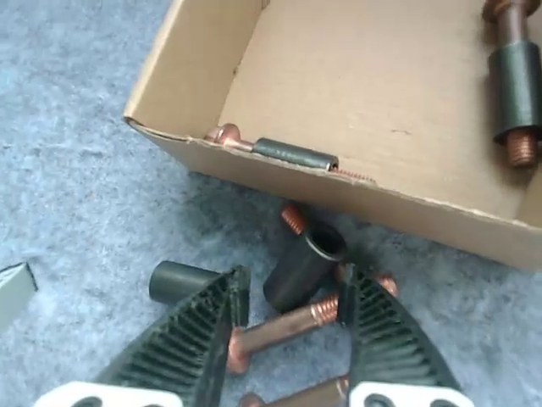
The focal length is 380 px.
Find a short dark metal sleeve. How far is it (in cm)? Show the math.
Location: (294, 154)
Edges: (254, 144), (337, 165)
Apparent span = sqrt((337 - 254)^2 + (165 - 144)^2) = 86 px
Actual span ≈ 3.5 cm
Depth = focal length * actual span / apparent span = 380 * 3.5 / 86 = 15.5 cm
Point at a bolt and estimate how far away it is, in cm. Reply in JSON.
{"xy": [328, 393], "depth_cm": 12.5}
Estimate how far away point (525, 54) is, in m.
0.14
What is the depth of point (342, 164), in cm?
16.3
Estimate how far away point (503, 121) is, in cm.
13.8
